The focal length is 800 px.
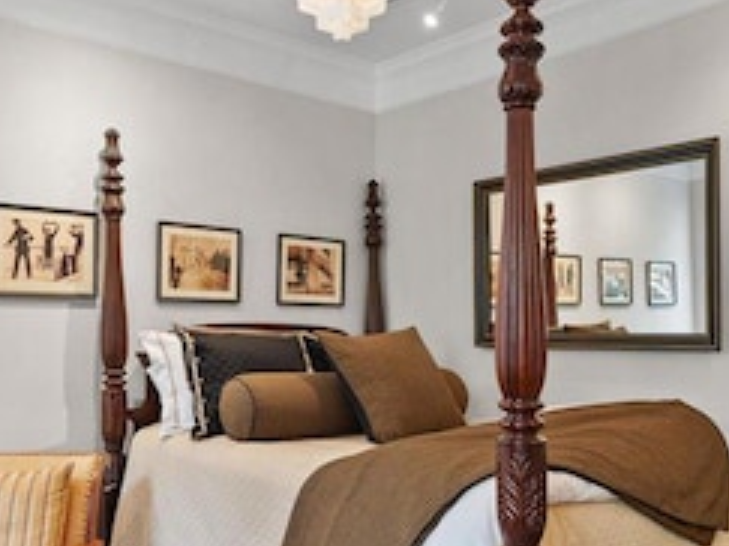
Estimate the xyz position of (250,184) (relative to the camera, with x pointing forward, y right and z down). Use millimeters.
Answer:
(3968, -552, -409)

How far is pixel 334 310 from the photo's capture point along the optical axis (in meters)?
4.28

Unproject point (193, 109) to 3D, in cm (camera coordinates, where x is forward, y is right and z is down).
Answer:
(380, -79, -73)

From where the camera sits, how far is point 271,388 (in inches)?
119

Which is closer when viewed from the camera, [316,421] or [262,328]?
[316,421]

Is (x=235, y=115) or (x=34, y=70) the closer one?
(x=34, y=70)

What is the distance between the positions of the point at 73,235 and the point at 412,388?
1.54 m

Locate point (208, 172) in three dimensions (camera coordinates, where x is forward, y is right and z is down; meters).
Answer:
(3.83, -0.73, -0.45)

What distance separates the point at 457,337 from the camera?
4069 millimetres

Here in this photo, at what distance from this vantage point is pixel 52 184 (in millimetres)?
3336

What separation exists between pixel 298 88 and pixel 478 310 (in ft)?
4.78

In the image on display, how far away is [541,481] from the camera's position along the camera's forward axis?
173cm

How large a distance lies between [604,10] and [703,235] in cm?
107

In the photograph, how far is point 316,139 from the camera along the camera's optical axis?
4.25 m

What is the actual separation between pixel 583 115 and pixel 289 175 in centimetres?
146

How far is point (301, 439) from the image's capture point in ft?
9.85

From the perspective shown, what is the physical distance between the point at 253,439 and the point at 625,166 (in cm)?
189

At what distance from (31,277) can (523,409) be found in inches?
89.4

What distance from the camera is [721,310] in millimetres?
3066

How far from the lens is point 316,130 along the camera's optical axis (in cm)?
426
